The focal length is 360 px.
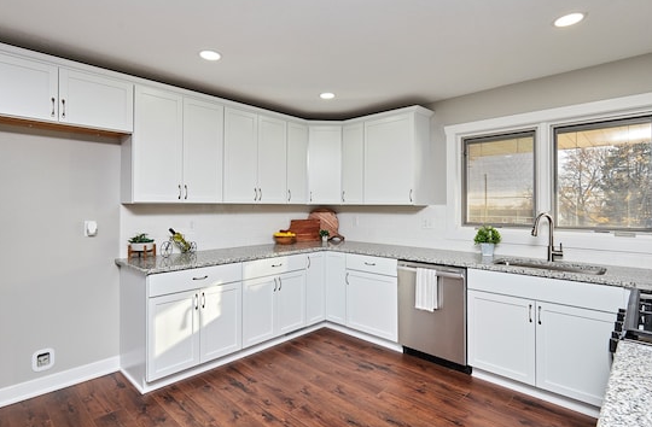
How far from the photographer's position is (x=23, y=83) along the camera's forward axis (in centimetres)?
220

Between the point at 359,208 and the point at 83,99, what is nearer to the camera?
the point at 83,99

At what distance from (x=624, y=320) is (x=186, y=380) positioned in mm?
2725

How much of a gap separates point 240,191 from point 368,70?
5.29 ft

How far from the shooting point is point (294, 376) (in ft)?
9.35

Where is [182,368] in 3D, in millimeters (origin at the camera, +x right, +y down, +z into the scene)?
(-1068, 1151, 2723)

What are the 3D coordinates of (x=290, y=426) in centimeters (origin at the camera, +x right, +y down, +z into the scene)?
(-22, 129, 224)

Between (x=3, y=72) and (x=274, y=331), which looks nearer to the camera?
(x=3, y=72)

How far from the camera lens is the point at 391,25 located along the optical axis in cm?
212

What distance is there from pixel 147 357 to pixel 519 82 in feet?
12.0

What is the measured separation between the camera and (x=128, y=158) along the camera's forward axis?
2774 millimetres

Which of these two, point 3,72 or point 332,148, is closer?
point 3,72

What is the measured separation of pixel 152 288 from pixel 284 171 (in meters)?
1.83

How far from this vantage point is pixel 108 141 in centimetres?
284

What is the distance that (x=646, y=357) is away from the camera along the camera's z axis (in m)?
1.06

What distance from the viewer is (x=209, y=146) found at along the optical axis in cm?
319

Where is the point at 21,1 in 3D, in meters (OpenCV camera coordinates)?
(-1.60, -1.11, 1.83)

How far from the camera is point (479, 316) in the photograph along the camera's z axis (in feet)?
9.17

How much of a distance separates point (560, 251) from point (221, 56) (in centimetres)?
295

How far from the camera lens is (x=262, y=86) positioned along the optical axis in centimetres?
317

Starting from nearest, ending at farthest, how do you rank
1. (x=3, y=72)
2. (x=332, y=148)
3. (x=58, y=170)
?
(x=3, y=72), (x=58, y=170), (x=332, y=148)

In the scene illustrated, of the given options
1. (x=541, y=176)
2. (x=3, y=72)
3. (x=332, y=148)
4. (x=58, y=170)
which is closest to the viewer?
(x=3, y=72)

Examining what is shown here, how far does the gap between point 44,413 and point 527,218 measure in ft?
12.7
